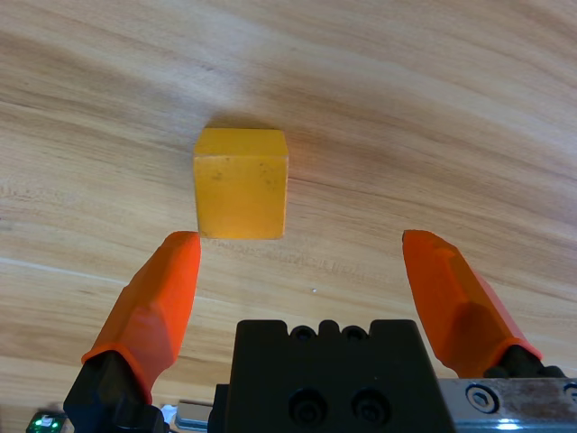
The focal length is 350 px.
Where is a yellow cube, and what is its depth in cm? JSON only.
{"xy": [241, 164], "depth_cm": 14.3}
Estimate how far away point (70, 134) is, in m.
0.171
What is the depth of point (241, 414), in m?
0.062
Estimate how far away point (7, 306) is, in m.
0.225
